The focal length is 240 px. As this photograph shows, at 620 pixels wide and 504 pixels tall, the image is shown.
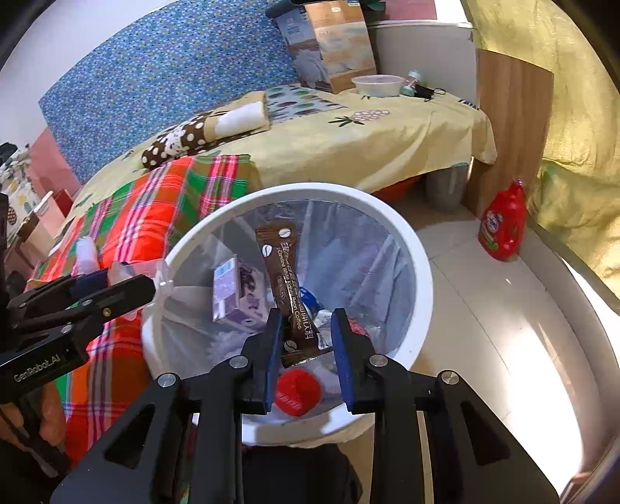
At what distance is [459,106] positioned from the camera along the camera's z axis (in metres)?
0.56

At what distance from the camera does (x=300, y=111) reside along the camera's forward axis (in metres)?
0.76

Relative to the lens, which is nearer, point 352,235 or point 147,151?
point 352,235

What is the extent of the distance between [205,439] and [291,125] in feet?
2.45

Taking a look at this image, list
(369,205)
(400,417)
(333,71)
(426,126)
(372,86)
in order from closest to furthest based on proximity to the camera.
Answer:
(400,417), (369,205), (426,126), (372,86), (333,71)

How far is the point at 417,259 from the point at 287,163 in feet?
1.48

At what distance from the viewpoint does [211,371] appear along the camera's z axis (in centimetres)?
7.1

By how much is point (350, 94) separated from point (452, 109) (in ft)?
1.52

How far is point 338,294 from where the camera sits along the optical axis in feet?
0.94

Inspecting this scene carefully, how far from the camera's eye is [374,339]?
246mm

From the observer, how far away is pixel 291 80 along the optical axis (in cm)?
115.8

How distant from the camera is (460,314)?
593 millimetres

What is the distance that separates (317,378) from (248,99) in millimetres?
837

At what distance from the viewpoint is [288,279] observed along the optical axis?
12.9 cm

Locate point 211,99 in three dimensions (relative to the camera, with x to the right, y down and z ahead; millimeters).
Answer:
(-538, -926, 1105)

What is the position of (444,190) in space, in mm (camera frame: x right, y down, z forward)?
(531, -250, 762)

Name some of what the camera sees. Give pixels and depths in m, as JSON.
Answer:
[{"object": "brown coffee sachet", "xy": [285, 271], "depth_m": 0.132}, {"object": "red detergent bottle", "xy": [502, 224], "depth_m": 0.586}, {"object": "small carton", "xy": [227, 291], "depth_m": 0.228}, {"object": "red cap", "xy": [298, 391], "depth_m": 0.130}]

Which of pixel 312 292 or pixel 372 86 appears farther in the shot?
pixel 372 86
